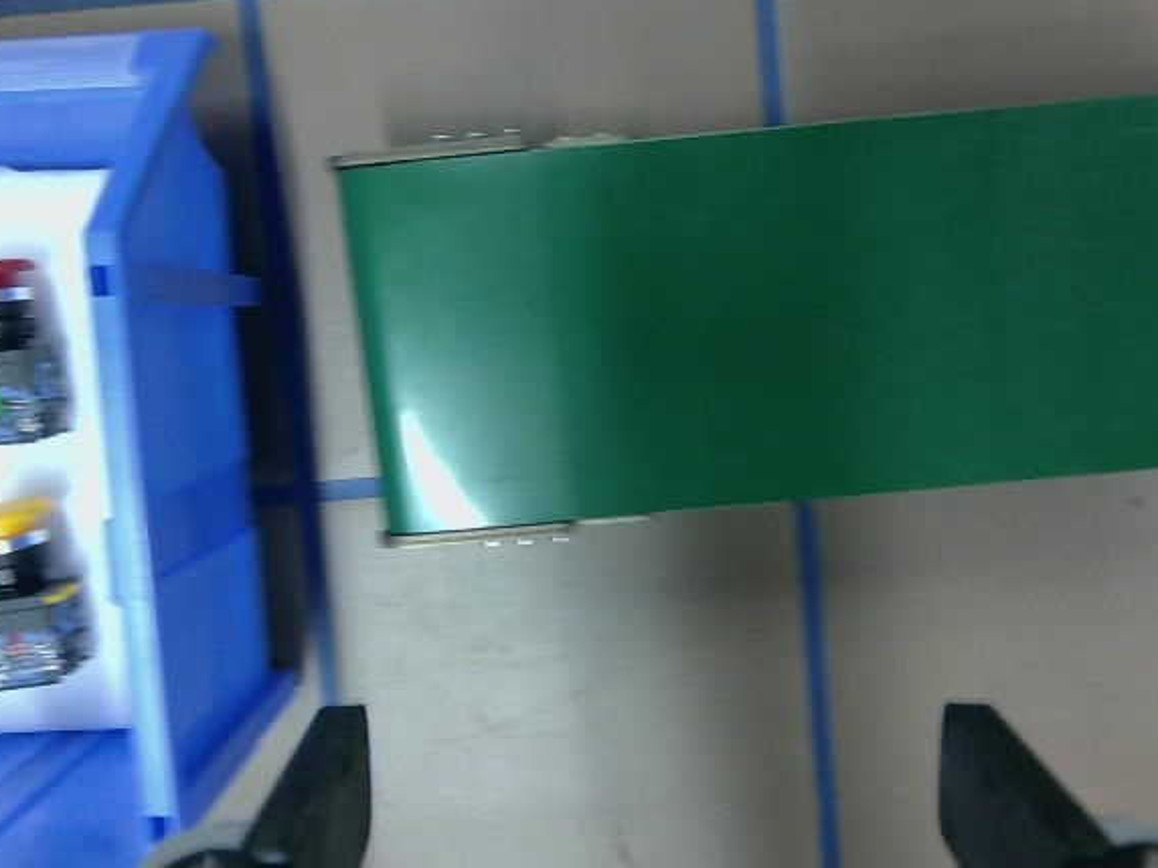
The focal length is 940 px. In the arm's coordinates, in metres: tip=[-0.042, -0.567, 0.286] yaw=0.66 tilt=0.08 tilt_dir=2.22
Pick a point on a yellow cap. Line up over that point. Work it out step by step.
Yellow cap: at (11, 518)
Where the gripper would land: (625, 507)
Error right in the image ≈ -0.261 m
Error up in the image ≈ -0.001 m
Image right, in the arm's axes = (cos(yaw), sin(yaw)) = (cos(0.66), sin(0.66)) = (0.790, 0.613)
Image up, in the arm's axes = (-sin(yaw), cos(yaw)) = (-0.613, 0.790)
Move = error right × image right + error up × image up = -0.261 × (0.790, 0.613) + (-0.001) × (-0.613, 0.790) = (-0.206, -0.161) m
Target = tip + move = (-0.042, -0.567) + (-0.206, -0.161) = (-0.248, -0.728) m
Length of the move = √((-0.206)² + (-0.161)²) = 0.261 m
Lined up before the move (within 0.02 m)? 0.261 ≥ 0.02, so no
